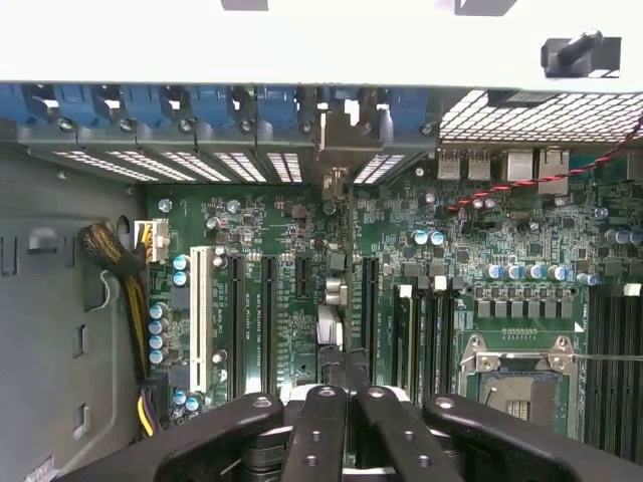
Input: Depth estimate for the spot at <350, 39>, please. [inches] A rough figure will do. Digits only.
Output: 4
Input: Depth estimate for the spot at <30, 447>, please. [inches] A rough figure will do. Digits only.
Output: 6
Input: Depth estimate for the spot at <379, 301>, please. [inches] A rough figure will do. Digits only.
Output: 10
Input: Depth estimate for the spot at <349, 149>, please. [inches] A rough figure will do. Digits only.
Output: 5
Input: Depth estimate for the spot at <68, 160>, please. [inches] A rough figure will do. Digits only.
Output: 6
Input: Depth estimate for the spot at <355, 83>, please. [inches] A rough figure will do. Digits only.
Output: 4
